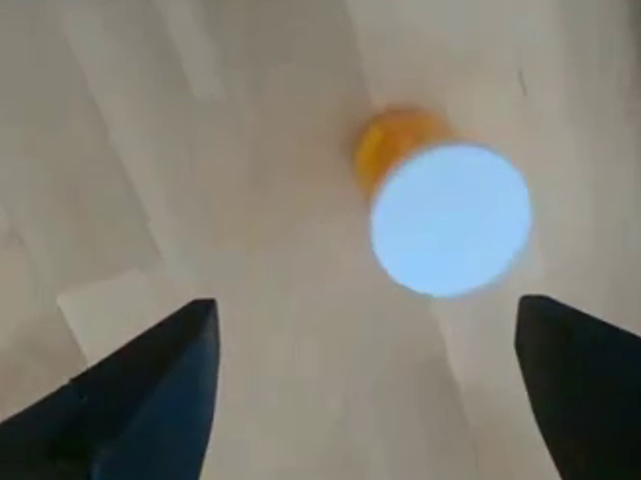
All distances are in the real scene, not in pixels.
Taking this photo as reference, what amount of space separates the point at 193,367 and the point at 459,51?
0.162 metres

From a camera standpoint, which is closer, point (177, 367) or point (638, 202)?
point (177, 367)

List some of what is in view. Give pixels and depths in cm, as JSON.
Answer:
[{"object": "orange bottle", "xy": [436, 210], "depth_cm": 17.3}]

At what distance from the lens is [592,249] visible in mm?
244

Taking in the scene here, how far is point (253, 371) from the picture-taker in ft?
0.828

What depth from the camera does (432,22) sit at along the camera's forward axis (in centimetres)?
21.0

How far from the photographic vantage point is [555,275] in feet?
0.811

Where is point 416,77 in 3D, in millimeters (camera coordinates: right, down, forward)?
(33, -56, 216)

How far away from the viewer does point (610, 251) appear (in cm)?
24.5

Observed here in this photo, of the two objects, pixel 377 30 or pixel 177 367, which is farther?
pixel 377 30

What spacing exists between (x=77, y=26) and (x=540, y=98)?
15.9 cm

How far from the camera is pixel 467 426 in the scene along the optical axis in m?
0.267

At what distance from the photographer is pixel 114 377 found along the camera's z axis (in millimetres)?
75

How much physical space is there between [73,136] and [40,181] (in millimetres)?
21

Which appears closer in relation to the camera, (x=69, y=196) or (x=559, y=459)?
(x=559, y=459)

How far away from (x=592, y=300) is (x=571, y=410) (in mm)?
180

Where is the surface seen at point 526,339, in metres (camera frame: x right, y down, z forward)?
(0.033, 0.016, 0.102)

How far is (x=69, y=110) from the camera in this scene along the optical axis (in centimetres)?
21.2
